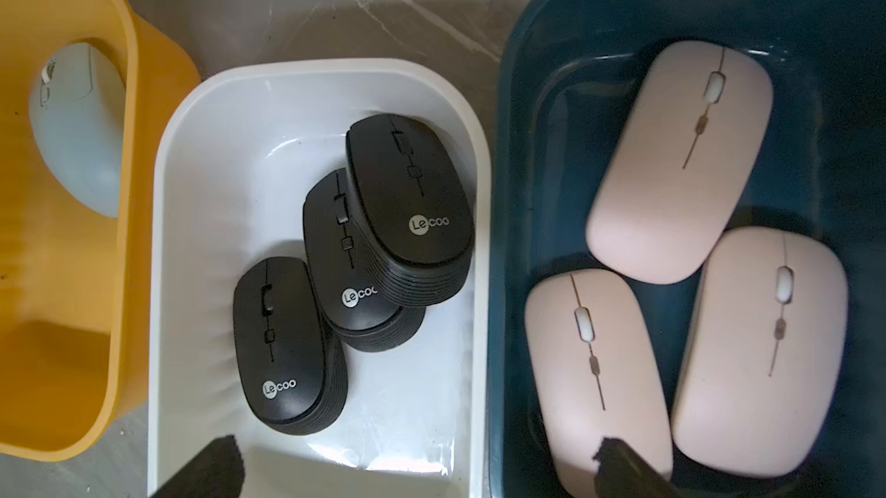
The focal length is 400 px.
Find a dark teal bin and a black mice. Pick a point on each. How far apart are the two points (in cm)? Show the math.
Dark teal bin: pixel (839, 1), depth ≈ 15.8 cm
Black mice: pixel (287, 347), depth ≈ 22.0 cm
Offset in the image plane ≈ 27.8 cm
Depth offset = 22.0 - 15.8 = 6.2 cm
Total distance = sqrt(offset in the image plane^2 + depth offset^2) = sqrt(27.8^2 + 6.2^2) = 28.5 cm
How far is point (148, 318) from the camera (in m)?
0.218
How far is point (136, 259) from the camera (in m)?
0.206
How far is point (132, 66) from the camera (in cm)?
20.1
